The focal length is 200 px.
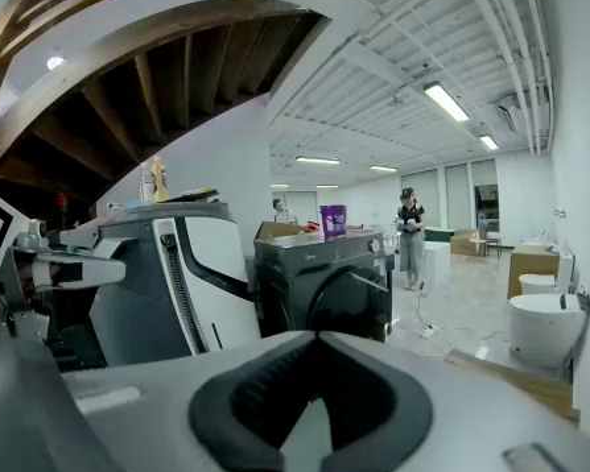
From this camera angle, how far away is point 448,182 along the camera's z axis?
173.41 inches

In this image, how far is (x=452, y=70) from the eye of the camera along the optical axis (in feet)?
4.749

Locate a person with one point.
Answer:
[409, 234]

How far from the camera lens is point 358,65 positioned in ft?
4.955

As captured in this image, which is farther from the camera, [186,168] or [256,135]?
[256,135]

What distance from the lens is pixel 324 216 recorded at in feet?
3.758

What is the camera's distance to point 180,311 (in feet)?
2.149

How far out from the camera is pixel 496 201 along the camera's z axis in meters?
3.501

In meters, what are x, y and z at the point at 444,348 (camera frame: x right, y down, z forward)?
(1.277, 1.006, 1.317)

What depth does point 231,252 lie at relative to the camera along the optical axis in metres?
0.834

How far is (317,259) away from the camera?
2.723ft

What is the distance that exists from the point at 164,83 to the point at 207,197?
102.1 centimetres

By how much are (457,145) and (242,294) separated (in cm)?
547.6

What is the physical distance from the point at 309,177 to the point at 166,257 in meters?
4.966

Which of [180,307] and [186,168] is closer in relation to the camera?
[180,307]

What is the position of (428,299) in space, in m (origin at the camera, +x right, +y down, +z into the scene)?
(1.802, 0.891, 2.291)

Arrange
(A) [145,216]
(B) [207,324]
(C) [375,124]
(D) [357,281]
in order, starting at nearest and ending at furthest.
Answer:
(A) [145,216], (B) [207,324], (D) [357,281], (C) [375,124]

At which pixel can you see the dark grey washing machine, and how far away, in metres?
[320, 284], 0.839 metres

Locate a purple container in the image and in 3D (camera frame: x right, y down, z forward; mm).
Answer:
(333, 220), at (218, -87, 1115)

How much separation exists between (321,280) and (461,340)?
65.98 inches
